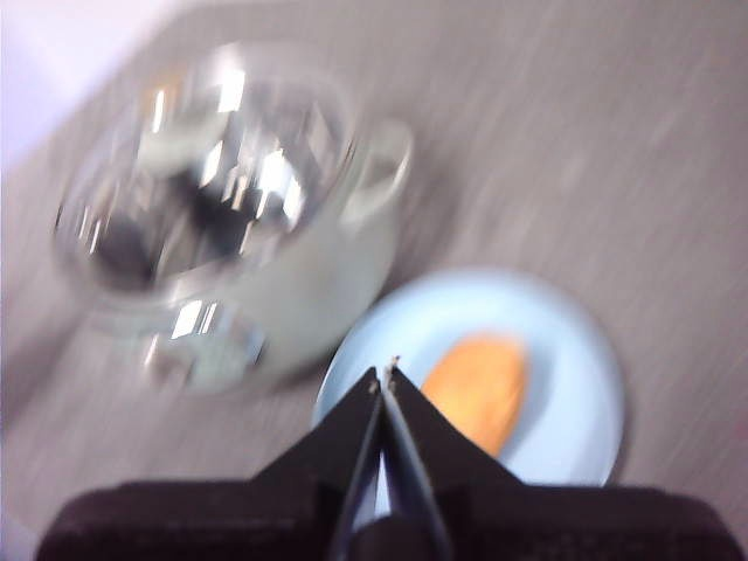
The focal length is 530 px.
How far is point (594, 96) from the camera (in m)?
0.536
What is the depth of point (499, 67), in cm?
61.0
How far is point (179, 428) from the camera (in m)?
0.428
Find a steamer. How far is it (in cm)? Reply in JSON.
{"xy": [234, 222], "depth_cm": 49.5}
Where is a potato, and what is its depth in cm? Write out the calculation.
Pixel: (480, 386)
Endpoints: (446, 355), (519, 409)
Span in pixels = sqrt((519 - 446)^2 + (409 - 355)^2) = 91 px
True span ≈ 5.5 cm
Distance = focal length * true span / span in pixels = 530 * 5.5 / 91 = 32.0 cm
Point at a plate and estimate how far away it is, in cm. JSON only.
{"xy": [573, 386], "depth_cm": 35.8}
